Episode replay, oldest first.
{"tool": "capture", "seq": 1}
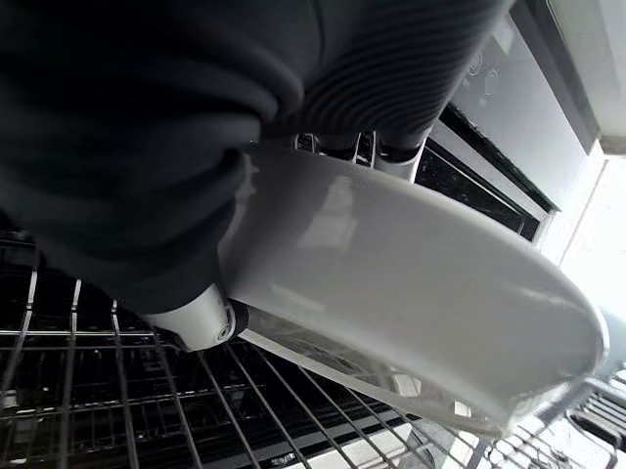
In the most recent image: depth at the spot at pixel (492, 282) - 8.6 centimeters
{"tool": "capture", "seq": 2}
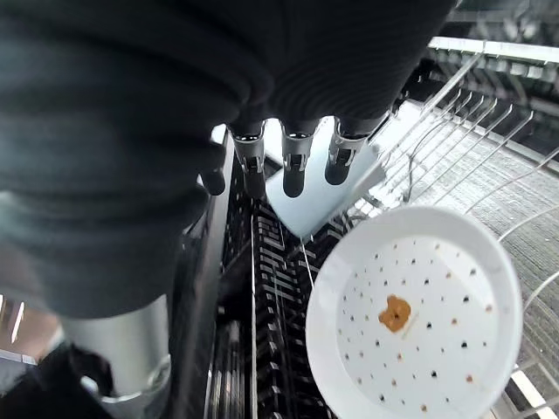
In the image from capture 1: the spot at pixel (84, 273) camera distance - 6.6 centimeters
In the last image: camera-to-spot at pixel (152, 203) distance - 5.9 centimeters
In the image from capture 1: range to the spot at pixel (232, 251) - 9.7 centimeters
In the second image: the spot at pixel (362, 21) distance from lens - 5.5 centimeters
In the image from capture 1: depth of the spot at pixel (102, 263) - 6.4 centimeters
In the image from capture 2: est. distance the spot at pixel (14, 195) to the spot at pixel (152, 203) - 2.3 centimeters
